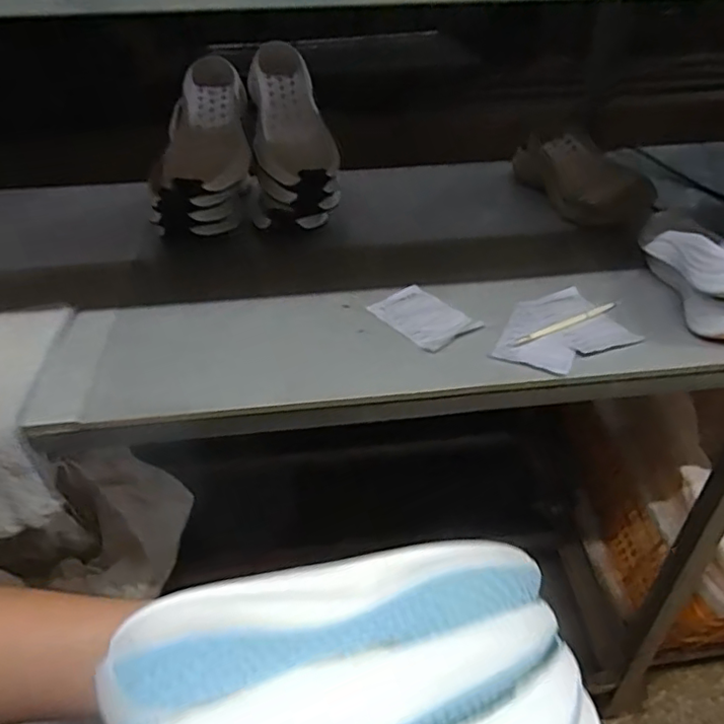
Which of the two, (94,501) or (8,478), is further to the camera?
(94,501)

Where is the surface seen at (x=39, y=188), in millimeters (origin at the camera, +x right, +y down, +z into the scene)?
(-606, -326, 1137)

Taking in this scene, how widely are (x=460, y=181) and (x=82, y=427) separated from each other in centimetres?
76.7

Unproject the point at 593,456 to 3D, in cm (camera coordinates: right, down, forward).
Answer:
(52.0, 21.3, 136.0)

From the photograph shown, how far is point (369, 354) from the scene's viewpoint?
2.284ft

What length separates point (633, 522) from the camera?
1324 millimetres

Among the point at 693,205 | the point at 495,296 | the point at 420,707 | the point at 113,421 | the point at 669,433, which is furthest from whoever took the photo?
the point at 669,433

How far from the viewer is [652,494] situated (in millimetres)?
1273

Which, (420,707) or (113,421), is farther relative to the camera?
(113,421)

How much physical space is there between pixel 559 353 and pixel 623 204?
0.390 m

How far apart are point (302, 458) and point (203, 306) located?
2.694 ft

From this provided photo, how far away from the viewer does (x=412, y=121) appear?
2052 mm

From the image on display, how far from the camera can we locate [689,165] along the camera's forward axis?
3.686 ft

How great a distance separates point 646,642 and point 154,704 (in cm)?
107.6

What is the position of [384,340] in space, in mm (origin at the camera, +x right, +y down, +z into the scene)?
(27, -26, 710)

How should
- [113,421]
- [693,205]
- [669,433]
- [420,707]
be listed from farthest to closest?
[669,433]
[693,205]
[113,421]
[420,707]

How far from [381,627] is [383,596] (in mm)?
16

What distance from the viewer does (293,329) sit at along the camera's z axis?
734mm

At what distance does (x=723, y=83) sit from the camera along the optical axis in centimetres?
211.5

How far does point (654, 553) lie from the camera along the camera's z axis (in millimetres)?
1274

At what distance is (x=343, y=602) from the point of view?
0.299 metres

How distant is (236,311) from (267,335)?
7.1cm

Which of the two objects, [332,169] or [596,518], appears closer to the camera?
[332,169]
